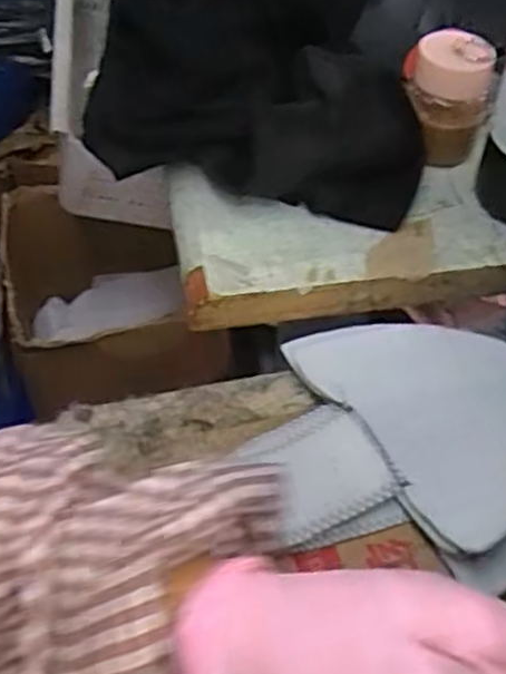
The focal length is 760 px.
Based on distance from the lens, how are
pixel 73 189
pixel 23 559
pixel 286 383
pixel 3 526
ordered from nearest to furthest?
1. pixel 23 559
2. pixel 3 526
3. pixel 286 383
4. pixel 73 189

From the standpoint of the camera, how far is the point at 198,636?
276mm

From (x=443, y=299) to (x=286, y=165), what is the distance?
0.17 m

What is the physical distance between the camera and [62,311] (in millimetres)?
1295

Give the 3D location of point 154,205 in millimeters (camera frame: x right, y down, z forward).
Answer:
(-133, -179, 1028)

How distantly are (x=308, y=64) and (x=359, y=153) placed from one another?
94 mm

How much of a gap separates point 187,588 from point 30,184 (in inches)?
41.69

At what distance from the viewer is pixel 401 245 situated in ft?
2.03

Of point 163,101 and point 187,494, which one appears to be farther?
point 163,101

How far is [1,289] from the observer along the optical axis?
1.08 m

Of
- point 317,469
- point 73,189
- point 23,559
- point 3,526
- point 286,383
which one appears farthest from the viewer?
point 73,189

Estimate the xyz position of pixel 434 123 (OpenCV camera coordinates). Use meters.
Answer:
(0.160, -0.189, 0.655)

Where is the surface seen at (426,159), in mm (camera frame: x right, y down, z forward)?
(157, -161, 675)

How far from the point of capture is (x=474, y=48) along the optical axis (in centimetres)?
62.7

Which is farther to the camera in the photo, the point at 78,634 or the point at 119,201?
the point at 119,201

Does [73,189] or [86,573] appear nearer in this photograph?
[86,573]

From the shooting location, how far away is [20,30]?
1196 mm

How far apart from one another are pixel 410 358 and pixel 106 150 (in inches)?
12.41

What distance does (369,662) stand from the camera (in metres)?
0.26

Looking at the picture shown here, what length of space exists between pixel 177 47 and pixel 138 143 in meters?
0.09

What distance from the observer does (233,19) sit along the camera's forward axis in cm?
63.5

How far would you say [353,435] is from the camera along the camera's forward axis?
1.717ft

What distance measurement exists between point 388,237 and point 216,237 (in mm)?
143
